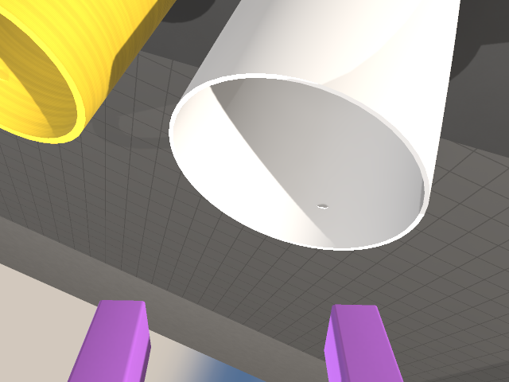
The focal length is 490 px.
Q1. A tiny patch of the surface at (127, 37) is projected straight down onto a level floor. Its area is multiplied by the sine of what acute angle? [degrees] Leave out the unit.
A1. 0

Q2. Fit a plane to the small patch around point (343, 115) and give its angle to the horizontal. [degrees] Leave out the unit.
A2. 89

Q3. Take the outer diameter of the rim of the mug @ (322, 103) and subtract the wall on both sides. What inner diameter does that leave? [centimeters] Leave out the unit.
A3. 7.9

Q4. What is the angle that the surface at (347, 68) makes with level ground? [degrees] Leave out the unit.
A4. 90

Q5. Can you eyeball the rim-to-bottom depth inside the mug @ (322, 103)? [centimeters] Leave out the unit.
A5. 10.3

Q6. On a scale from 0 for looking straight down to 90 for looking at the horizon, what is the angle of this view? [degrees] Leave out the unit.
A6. 58

